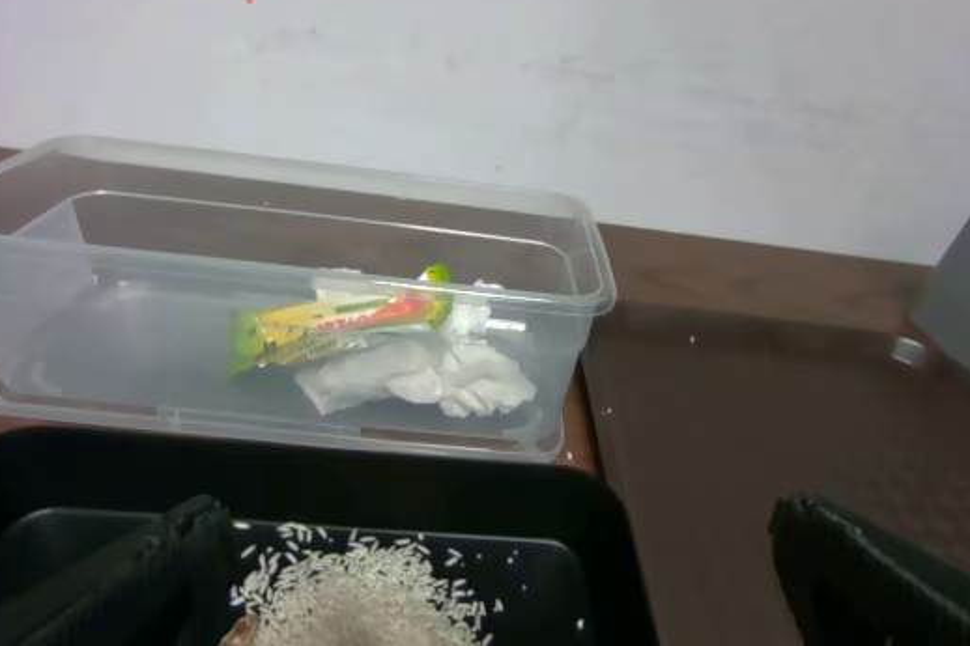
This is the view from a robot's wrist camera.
Input: How far away along the pointing direction is the rice at (369, 587) from the gripper fingertips, in millimetres?
Output: Along where the gripper points, the separation between its tips and the rice at (369, 587) is 103 mm.
Input: How far above or below the gripper's pointing line is the rice at (369, 587) in the wrist camera image, in millimetres?
Output: Measured in the wrist cam image, the rice at (369, 587)'s vertical distance from the end effector's aim line is 141 mm down.
Input: What is the lateral distance, with direction, from the gripper tips to the rice at (369, 587), in millimetres?
Output: The left/right displacement of the rice at (369, 587) relative to the tool tip is 54 mm to the left.
